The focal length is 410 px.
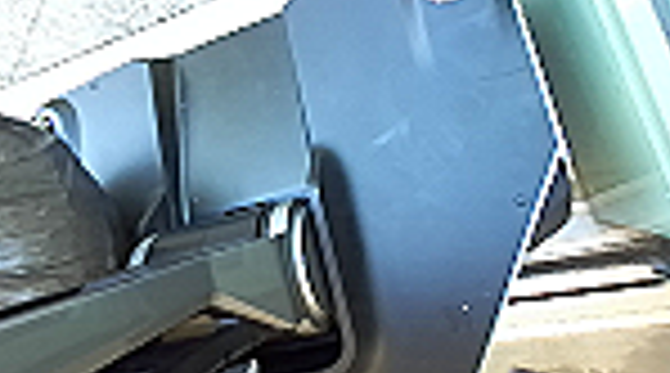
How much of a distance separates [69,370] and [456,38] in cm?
40.4

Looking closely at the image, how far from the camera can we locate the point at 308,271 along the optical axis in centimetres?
34.9

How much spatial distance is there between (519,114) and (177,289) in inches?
13.01

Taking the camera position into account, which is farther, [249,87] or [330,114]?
[249,87]

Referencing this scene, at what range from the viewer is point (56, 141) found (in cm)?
36.5

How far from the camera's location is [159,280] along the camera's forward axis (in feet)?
0.732

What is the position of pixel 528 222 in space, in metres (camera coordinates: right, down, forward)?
(0.176, 0.033, 0.371)

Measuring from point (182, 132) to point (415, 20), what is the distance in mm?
335

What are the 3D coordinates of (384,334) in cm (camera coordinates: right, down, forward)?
(4.7, 14.3, 38.9)

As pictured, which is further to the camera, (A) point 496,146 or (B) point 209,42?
(B) point 209,42

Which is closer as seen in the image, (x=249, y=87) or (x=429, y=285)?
(x=429, y=285)

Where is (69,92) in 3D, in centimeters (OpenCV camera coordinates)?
(-38.0, -13.6, 57.4)

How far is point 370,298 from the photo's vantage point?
395 millimetres

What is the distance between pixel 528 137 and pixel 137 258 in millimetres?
386

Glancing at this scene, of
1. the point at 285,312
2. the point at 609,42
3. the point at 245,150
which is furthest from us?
the point at 245,150

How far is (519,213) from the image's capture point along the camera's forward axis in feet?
1.227

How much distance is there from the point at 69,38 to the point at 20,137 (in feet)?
2.285

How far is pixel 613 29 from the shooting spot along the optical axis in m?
0.361

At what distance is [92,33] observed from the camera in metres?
0.871

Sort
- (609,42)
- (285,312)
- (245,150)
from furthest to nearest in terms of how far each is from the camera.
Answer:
1. (245,150)
2. (609,42)
3. (285,312)

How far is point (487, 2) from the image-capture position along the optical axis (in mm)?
402

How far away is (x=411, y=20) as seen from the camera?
16.66 inches

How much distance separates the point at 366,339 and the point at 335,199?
140 millimetres
